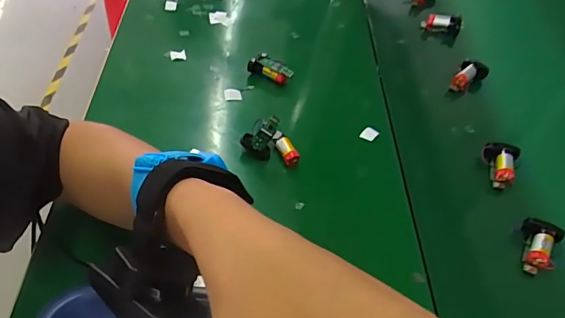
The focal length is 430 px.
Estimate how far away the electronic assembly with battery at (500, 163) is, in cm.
44.1
